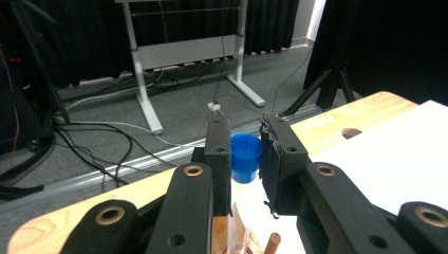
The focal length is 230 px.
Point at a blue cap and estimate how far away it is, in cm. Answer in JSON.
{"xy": [245, 156], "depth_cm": 9.3}
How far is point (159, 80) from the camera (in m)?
1.887
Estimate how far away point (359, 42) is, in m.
1.276
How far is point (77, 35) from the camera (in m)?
1.639
